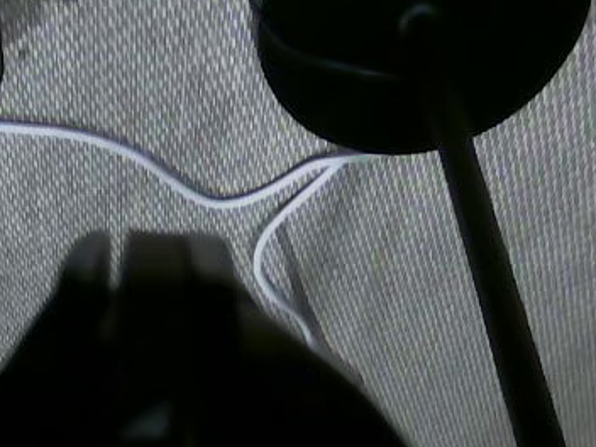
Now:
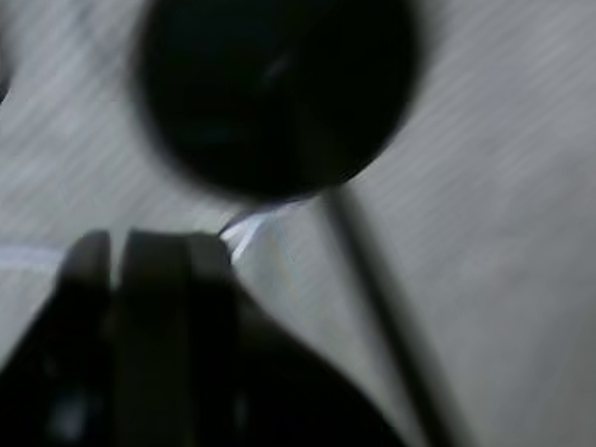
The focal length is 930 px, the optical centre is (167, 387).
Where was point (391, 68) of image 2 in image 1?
[539, 39]
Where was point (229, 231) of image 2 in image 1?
[308, 166]
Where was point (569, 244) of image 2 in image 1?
out of view
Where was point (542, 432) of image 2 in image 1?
hidden
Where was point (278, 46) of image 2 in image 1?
out of view
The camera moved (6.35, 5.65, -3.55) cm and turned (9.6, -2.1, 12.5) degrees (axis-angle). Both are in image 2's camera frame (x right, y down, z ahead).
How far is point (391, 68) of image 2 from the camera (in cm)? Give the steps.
Same point in image 1: (539, 39)
Lens distortion: small
With the camera's turn undone = (539, 39) rotated by (-9.6, 2.1, -12.5) degrees = (493, 132)
Shift in x = 493 − 391 = 102 px
Pixels from centre = 493 − 167 = 326 px
Depth = (focal length × move right − pixels from centre × move ahead) ÷ shift = (930 × 6.35 − 326 × (-3.55)) ÷ 102 = (5905.5 − (-1157.3)) ÷ 102 = 7062.8 ÷ 102 = 69.2 cm
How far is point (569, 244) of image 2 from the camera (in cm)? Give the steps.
Same point in image 1: out of view, so can't triangulate
Estimated depth ≈ 86.8 cm
